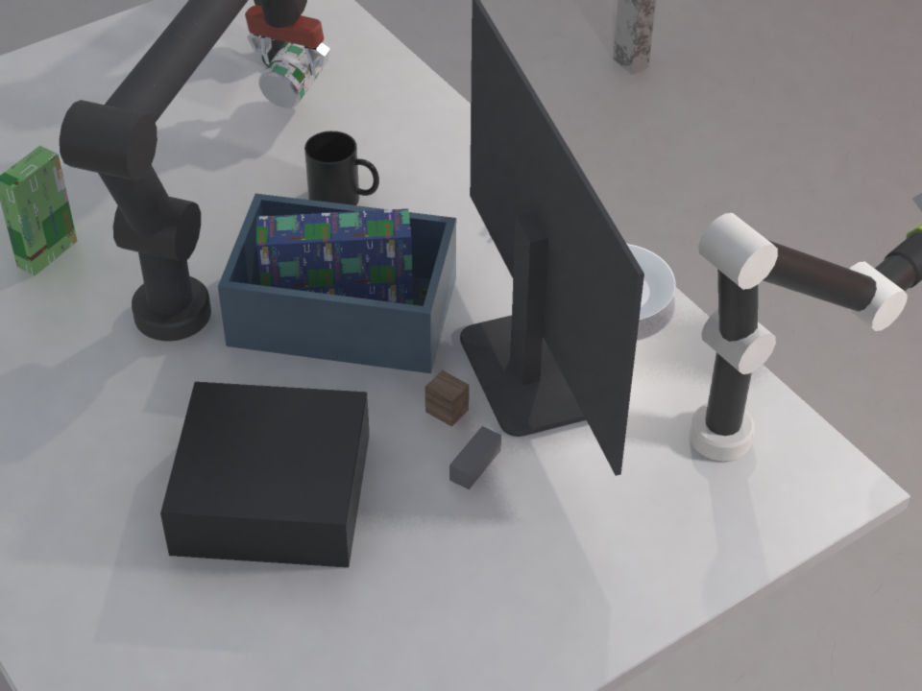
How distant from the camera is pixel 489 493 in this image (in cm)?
219.6

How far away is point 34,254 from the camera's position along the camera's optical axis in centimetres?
245.9

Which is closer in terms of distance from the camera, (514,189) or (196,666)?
(196,666)

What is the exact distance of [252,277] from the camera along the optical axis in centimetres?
243.0

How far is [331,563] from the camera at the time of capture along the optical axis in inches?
82.94

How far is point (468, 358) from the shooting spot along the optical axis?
2.364 meters

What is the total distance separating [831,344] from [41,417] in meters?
1.871

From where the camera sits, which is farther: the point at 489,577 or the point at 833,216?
the point at 833,216

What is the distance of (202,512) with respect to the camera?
2.060m

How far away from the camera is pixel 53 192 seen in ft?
7.996

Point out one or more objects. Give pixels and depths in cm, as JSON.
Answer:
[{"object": "can", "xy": [287, 77], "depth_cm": 262.6}, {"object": "mug", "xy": [335, 169], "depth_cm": 251.5}]

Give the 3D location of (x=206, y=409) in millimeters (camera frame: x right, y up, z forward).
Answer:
(-334, -84, 2178)

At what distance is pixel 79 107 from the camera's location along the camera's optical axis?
2071 mm

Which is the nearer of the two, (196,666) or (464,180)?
(196,666)

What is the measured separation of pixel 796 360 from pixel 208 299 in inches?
61.22

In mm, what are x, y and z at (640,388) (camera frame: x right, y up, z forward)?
(252, -60, 2329)

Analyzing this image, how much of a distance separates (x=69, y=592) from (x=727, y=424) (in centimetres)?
87.9

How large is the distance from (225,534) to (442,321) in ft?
1.618
